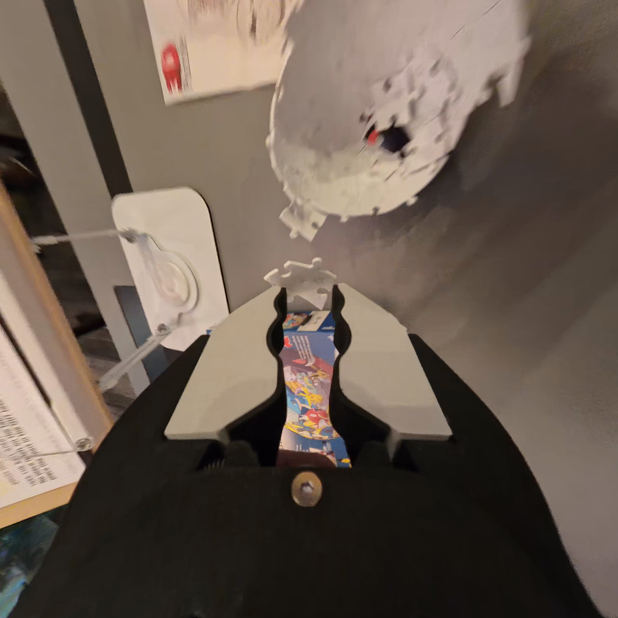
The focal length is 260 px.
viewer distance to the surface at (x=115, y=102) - 11.4 inches
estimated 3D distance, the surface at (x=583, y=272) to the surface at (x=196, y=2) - 15.0 inches
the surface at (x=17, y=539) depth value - 139.2 inches
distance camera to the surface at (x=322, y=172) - 8.1 inches
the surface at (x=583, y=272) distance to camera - 7.5 inches
